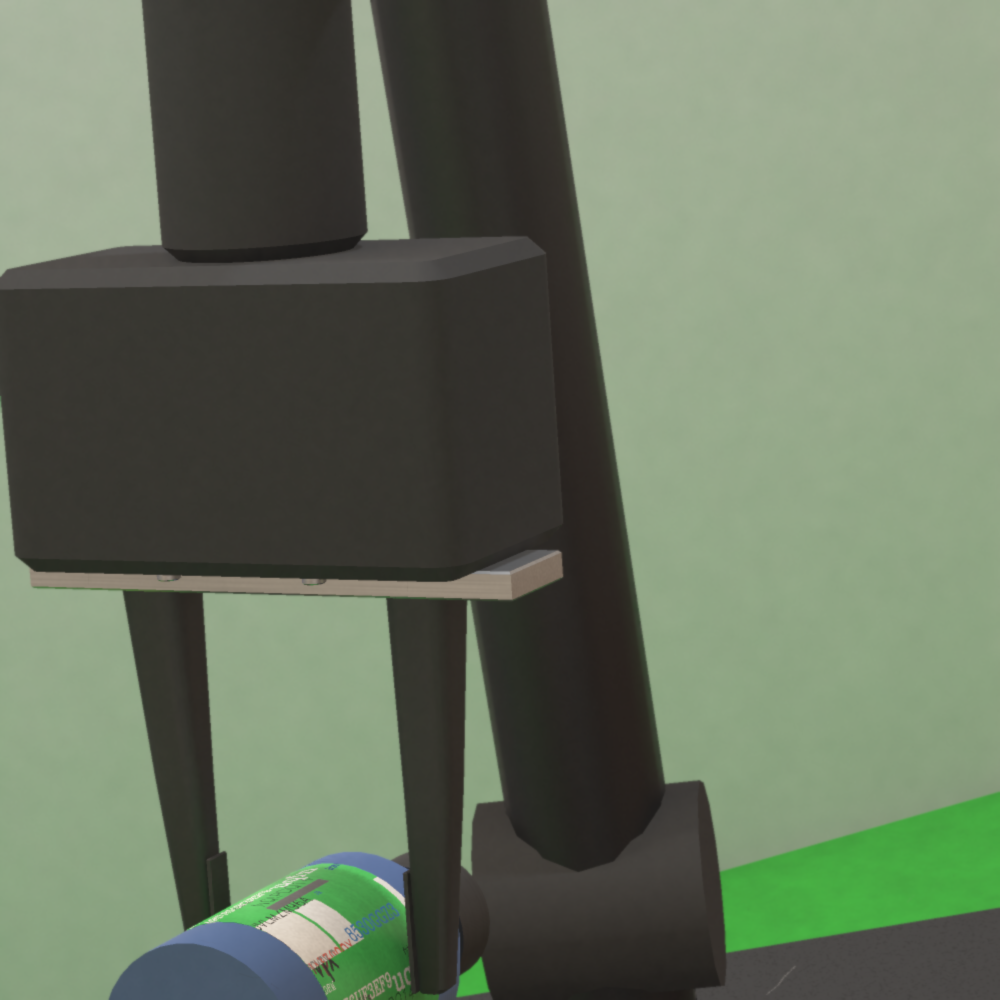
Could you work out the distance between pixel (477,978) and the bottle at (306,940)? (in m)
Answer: About 2.60 metres.
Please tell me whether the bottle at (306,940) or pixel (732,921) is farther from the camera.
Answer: Pixel (732,921).
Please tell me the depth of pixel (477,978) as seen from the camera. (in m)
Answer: About 3.26 metres.
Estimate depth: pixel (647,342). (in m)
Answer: About 3.25 metres.
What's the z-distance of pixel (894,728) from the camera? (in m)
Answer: About 3.44 metres.
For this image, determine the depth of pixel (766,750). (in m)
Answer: About 3.40 metres.
